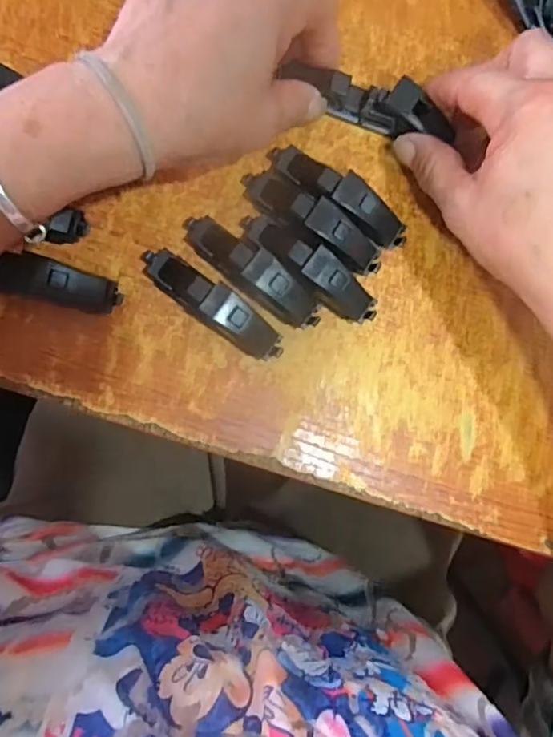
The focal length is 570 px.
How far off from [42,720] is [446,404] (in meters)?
0.24

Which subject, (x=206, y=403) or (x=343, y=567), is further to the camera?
(x=343, y=567)

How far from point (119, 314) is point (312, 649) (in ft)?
0.64

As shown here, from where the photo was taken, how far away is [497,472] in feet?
1.06

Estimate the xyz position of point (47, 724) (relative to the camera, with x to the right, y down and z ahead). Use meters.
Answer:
(-0.085, 0.133, 0.213)

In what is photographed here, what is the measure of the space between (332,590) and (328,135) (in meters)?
0.30

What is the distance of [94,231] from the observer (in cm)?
28.9

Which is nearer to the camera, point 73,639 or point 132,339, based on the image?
point 73,639

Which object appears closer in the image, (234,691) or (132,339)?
(234,691)

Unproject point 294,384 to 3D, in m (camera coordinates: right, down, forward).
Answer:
(0.010, 0.008, 0.305)

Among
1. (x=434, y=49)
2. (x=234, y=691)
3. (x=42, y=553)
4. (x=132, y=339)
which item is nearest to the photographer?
(x=234, y=691)

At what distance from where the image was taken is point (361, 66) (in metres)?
0.32

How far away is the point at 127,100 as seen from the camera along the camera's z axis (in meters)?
0.22

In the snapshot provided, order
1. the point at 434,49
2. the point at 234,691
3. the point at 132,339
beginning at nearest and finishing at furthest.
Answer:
the point at 234,691 → the point at 132,339 → the point at 434,49

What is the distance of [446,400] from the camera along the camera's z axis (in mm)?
318

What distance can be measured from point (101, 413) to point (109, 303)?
56 millimetres

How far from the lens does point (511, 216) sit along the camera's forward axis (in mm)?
245

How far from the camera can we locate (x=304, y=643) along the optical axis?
0.29 meters

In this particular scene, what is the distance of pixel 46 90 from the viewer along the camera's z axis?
0.22 m

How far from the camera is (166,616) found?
0.924ft

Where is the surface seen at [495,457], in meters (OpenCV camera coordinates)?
(0.124, 0.050, 0.322)

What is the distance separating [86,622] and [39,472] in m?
0.19

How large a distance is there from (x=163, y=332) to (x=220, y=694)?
0.17 metres
